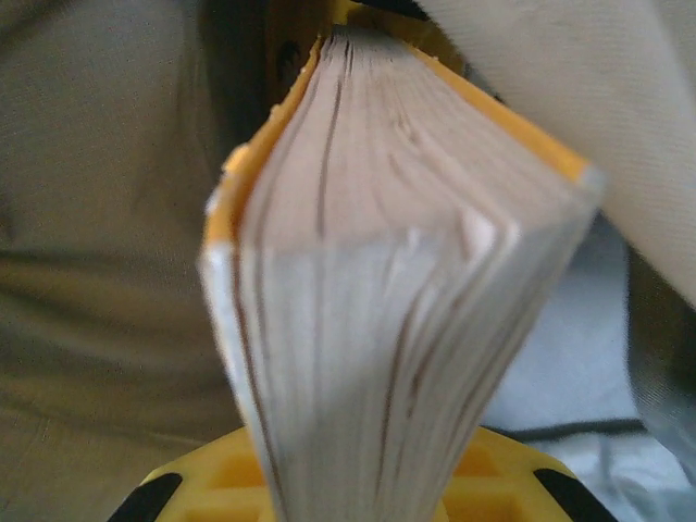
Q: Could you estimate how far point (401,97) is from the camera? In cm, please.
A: 6.7 centimetres
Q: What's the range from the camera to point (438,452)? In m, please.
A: 0.054 metres
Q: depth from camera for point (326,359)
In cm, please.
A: 4.6 centimetres
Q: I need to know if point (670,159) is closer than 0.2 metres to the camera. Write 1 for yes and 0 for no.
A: 1
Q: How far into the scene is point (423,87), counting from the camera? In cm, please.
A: 6.9 centimetres
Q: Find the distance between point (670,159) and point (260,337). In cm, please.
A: 6.5 centimetres
